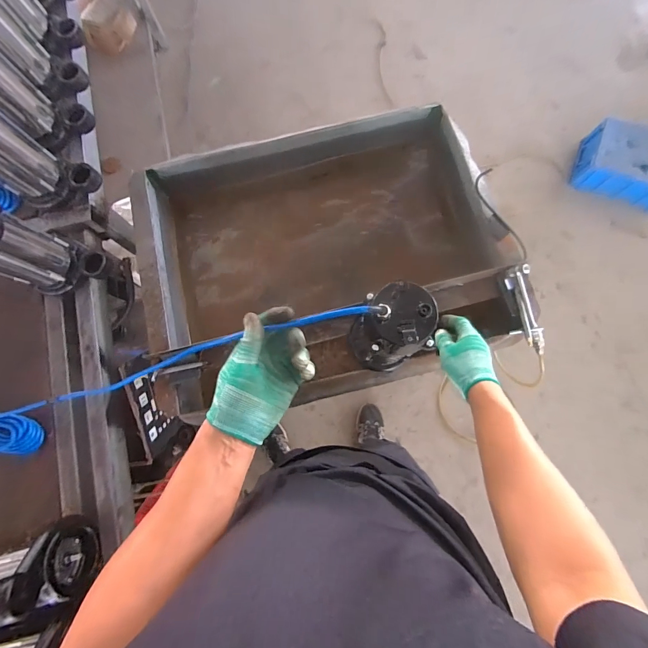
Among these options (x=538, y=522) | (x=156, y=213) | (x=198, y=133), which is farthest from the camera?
(x=198, y=133)

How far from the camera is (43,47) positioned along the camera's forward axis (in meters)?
0.726

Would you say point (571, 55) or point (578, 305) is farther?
point (571, 55)

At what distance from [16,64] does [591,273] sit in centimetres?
195.9

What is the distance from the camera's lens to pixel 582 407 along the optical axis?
4.291ft

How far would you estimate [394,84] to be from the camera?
5.271ft

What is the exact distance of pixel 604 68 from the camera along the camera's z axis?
1.658 meters

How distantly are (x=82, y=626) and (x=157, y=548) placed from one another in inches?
3.17

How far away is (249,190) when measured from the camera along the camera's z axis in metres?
0.845

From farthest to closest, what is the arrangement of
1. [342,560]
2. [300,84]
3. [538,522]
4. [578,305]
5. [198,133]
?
[300,84]
[198,133]
[578,305]
[538,522]
[342,560]

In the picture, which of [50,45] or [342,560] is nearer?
[342,560]

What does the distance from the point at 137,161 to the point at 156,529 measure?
177.4 cm

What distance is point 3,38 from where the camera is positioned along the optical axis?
2.117 feet

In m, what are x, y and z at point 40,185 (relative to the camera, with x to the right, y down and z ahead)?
(-0.574, -0.280, 0.667)

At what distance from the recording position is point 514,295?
2.078 ft

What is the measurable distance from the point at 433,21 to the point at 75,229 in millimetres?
2515

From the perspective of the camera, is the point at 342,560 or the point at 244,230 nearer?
the point at 342,560

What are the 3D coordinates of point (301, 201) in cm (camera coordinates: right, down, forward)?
(-6.1, -32.4, 87.5)

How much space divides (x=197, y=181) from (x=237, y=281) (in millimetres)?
259

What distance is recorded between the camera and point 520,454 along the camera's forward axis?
39.1 centimetres

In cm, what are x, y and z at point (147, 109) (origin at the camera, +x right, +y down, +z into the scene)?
(-80.9, -98.1, 151.4)

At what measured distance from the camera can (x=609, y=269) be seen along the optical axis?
1432mm

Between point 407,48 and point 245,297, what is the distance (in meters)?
1.655
